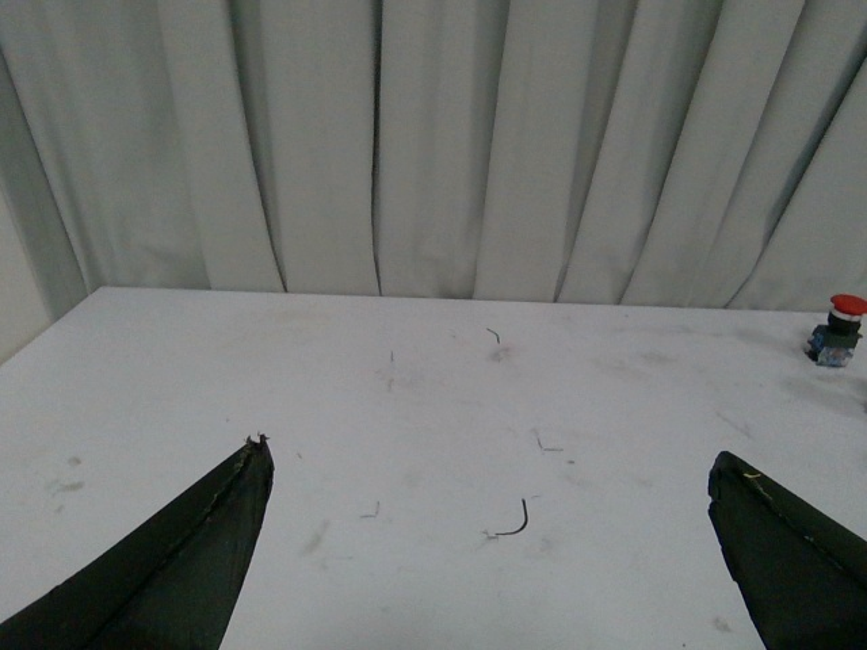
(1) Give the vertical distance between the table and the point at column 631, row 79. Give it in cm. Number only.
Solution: 27.2
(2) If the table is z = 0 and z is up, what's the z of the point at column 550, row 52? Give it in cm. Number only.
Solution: 29.2
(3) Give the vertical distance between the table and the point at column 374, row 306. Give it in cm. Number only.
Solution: 0.0
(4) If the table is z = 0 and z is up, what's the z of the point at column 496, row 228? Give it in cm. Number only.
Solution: 10.7
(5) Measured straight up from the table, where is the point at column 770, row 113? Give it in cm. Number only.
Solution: 24.8
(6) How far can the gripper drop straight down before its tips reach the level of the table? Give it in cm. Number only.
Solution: 25.5
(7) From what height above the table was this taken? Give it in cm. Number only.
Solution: 32.6
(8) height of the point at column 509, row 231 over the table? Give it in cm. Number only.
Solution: 10.3
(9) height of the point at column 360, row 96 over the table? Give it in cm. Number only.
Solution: 24.4
